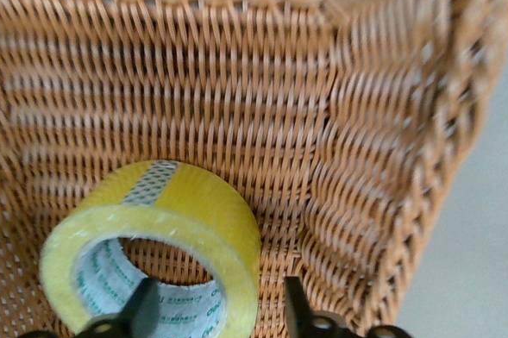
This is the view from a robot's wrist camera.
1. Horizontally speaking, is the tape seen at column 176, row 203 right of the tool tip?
no
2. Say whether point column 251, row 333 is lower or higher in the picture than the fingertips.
lower
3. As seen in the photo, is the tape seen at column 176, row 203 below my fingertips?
no
